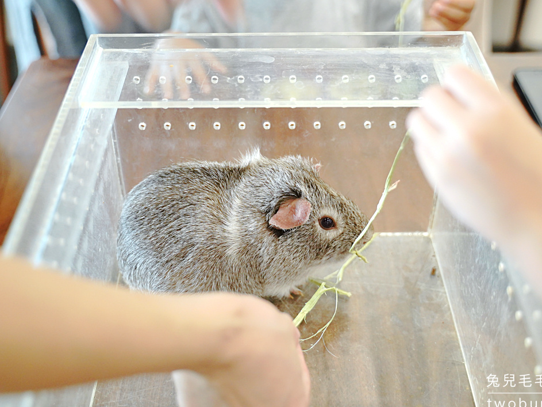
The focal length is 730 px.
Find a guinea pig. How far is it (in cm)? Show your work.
Pixel: (235, 225)
Edge pixels: (116, 238), (363, 215)
Size in pixels = √((363 − 116)² + (238 − 215)²) = 248 px
True size ≈ 20.0 cm
Distance = focal length × true size / size in pixels = 730 × 20.0 / 248 = 58.9 cm
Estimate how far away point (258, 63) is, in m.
0.60
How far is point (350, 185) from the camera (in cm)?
64.4
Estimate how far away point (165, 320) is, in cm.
36.6
